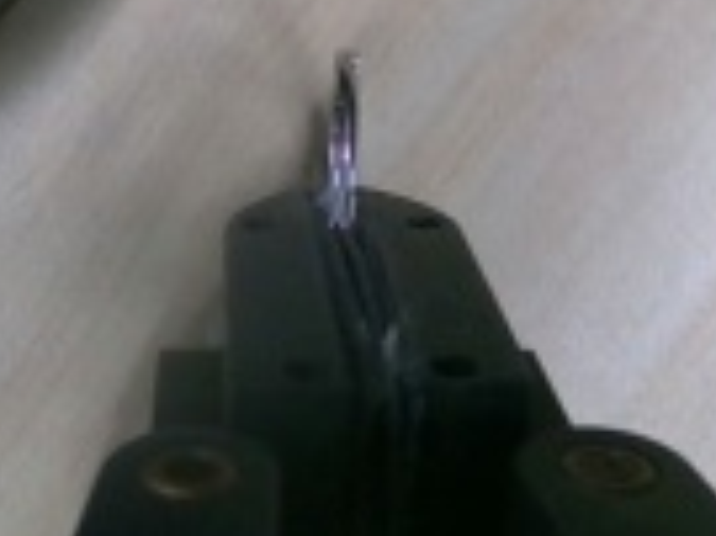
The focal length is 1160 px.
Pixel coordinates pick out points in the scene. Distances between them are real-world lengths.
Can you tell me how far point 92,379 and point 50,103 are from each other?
3.0 centimetres

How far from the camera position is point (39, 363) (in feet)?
0.400

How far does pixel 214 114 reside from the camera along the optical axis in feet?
0.401

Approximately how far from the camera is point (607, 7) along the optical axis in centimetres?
13.1

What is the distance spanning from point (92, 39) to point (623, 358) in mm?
70

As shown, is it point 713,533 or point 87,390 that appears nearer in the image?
point 713,533

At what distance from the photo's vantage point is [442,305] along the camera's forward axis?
0.291ft

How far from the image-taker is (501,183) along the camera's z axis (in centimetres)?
13.1

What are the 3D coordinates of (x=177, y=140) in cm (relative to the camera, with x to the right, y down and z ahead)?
(-2.0, -1.4, 12.2)

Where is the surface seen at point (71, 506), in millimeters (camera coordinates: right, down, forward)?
(-32, 26, 125)

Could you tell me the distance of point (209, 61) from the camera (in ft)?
0.397

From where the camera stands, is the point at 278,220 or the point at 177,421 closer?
the point at 177,421

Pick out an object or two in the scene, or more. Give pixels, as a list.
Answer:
- thin metal key ring [347,119]

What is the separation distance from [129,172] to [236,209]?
0.012 meters

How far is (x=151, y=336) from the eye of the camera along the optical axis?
0.124 meters

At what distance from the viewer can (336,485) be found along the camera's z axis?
81 millimetres
